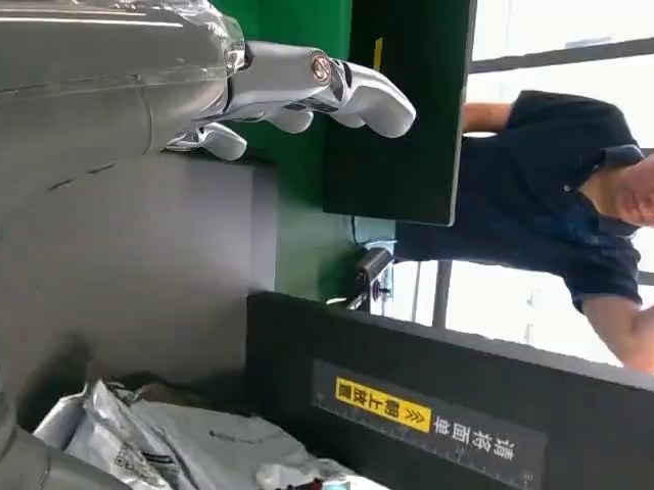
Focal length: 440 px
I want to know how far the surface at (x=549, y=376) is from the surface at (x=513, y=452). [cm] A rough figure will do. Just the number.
6
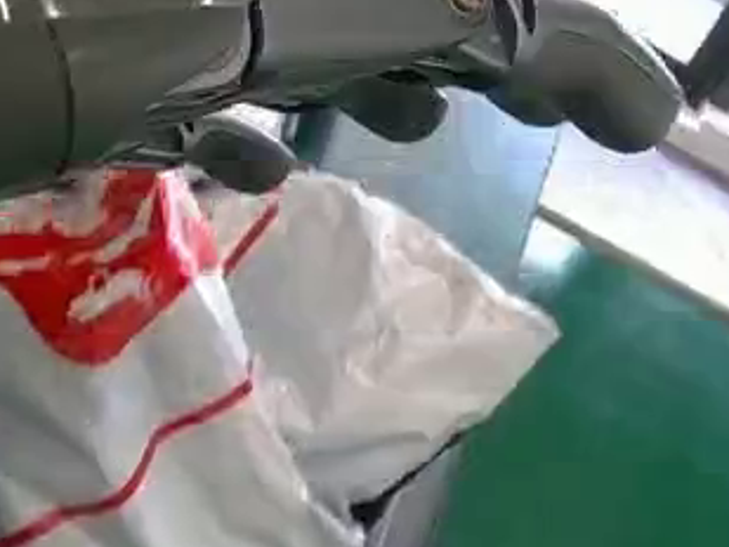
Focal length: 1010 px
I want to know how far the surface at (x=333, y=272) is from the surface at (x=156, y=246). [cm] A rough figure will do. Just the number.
8
